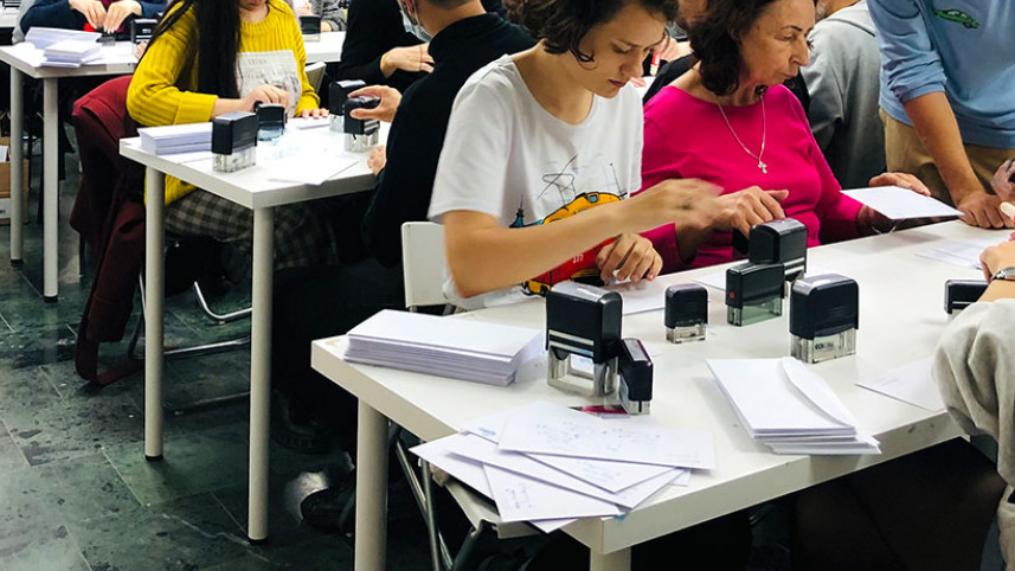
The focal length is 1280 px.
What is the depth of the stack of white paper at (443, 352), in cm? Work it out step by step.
Endpoints: (349, 331), (528, 360)
Physical size ≈ 24.3 cm
Size in pixels = √((528 − 349)² + (360 − 331)²) = 181 px
Distance from the camera = focal length × physical size / size in pixels = 1280 × 24.3 / 181 = 171.8 cm
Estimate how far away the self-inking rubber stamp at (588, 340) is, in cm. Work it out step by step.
Endpoints: (584, 283), (584, 394)
Physical size ≈ 14.0 cm
Size in pixels = 394 − 283 = 111 px
Distance from the camera = focal length × physical size / size in pixels = 1280 × 14.0 / 111 = 161.4 cm
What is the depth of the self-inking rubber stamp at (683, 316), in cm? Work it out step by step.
Endpoints: (686, 283), (686, 341)
Physical size ≈ 8.5 cm
Size in pixels = 341 − 283 = 58 px
Distance from the camera = focal length × physical size / size in pixels = 1280 × 8.5 / 58 = 187.6 cm
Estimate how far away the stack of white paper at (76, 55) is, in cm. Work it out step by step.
Endpoints: (43, 49), (99, 53)
Physical size ≈ 19.3 cm
Size in pixels = √((99 − 43)² + (53 − 49)²) = 56 px
Distance from the camera = focal length × physical size / size in pixels = 1280 × 19.3 / 56 = 441.1 cm
